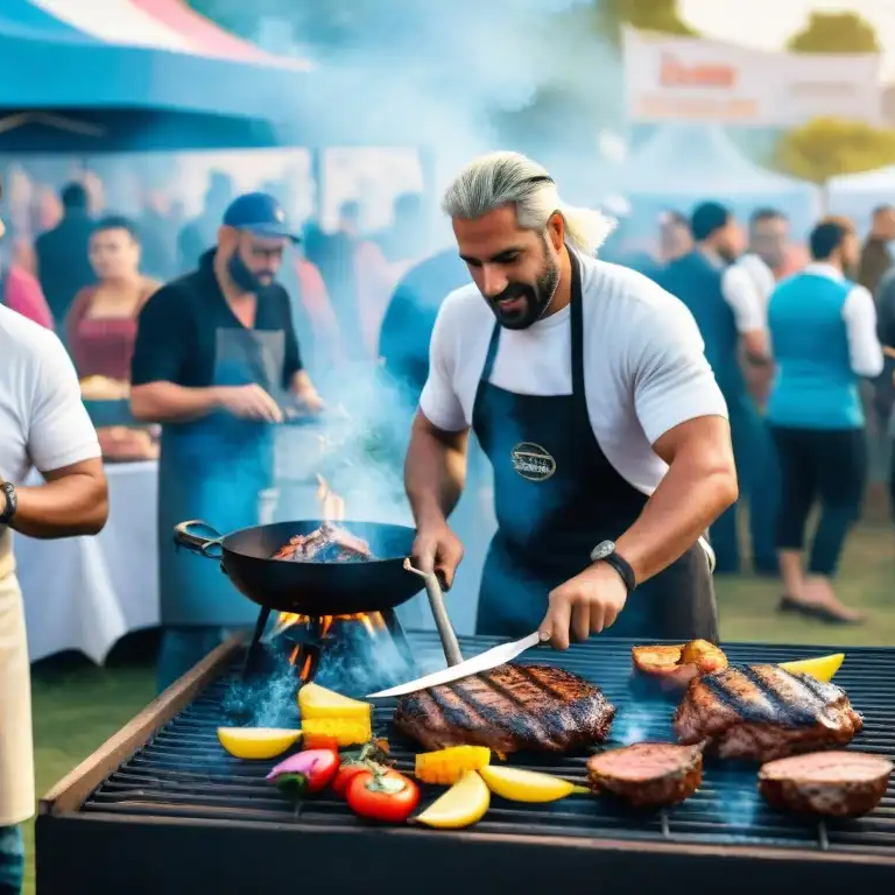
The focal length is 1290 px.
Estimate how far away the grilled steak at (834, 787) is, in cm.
221.1
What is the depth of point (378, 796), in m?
2.223
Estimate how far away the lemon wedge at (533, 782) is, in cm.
233.6
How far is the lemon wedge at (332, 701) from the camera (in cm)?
264.6
